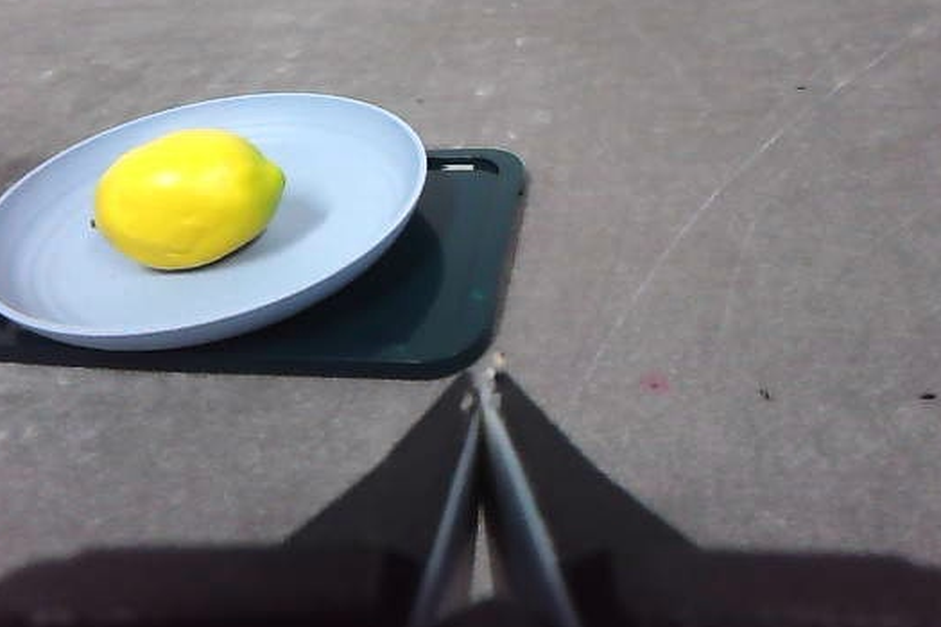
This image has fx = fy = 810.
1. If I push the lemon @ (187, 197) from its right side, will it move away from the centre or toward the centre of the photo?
away from the centre
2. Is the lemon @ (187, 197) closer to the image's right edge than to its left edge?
no
